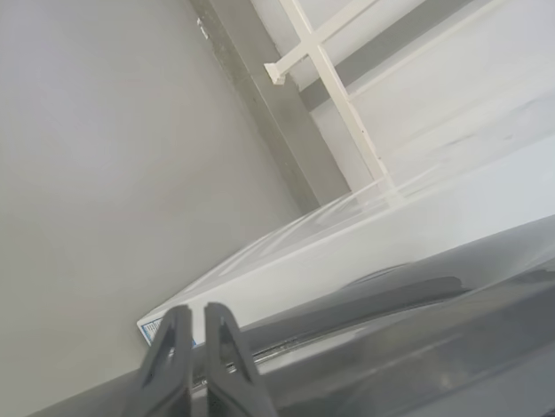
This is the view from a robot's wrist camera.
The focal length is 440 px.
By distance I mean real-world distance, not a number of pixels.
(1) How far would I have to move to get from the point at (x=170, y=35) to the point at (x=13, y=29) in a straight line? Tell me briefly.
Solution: Just about 21.6 inches.
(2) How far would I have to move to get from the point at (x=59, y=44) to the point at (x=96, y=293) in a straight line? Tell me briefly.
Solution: Just about 23.2 inches.
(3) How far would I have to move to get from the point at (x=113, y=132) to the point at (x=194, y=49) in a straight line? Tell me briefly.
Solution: Just about 22.1 inches.
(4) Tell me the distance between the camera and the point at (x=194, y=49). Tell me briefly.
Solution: It's roughly 55.7 inches from the lens.
